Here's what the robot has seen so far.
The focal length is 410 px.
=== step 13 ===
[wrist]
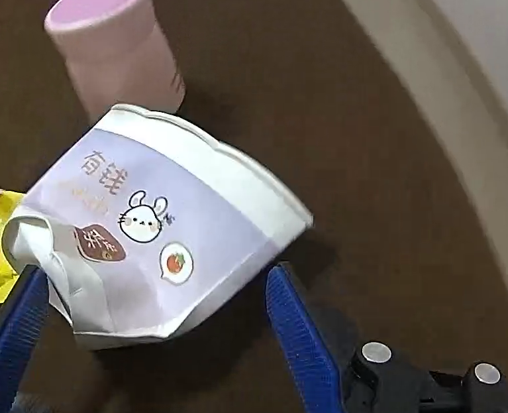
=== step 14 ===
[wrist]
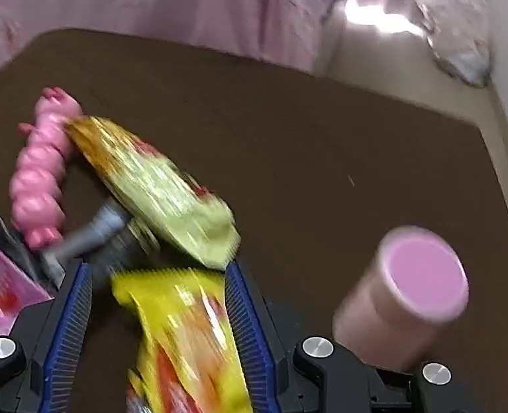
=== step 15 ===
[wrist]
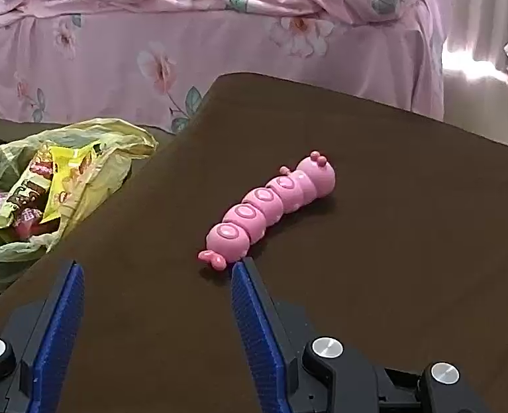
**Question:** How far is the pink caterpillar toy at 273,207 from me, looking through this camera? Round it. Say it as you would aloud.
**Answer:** thirty-two centimetres

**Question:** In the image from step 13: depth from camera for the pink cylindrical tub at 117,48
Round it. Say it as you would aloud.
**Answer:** sixteen centimetres

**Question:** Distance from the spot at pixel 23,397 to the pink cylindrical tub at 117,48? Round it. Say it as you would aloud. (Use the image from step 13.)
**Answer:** fifteen centimetres

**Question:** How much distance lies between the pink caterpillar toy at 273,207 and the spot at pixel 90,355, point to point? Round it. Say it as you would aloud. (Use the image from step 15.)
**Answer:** seventeen centimetres

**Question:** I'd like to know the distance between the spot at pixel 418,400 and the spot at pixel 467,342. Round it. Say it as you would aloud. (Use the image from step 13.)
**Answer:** seven centimetres

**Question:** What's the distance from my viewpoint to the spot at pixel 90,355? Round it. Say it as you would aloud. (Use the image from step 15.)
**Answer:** twenty-three centimetres

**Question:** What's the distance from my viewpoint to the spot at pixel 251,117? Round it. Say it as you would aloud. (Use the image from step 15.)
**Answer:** forty-six centimetres

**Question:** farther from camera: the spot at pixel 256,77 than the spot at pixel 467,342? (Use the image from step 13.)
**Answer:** yep

